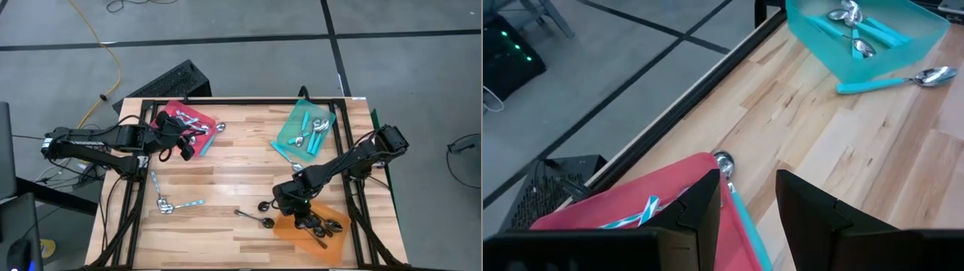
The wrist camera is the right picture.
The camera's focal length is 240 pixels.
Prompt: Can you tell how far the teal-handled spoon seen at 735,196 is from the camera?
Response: 35.1 cm

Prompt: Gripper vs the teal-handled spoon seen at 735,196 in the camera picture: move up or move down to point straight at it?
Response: down

